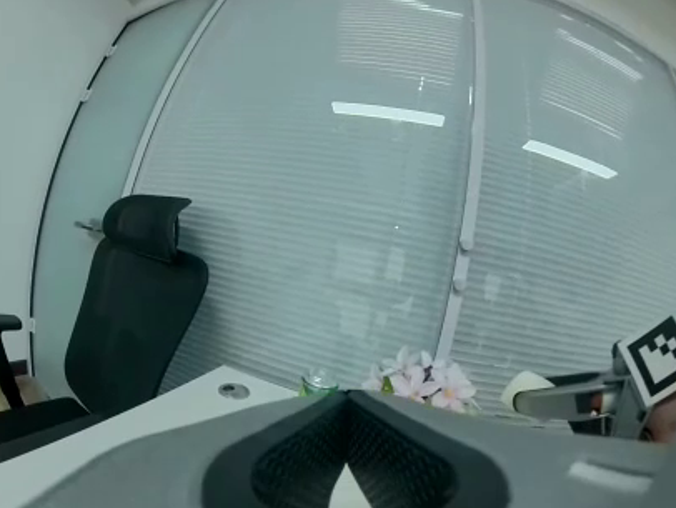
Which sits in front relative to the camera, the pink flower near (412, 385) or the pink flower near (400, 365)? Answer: pink flower near (412, 385)
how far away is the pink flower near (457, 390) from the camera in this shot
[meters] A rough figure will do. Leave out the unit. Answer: 0.32
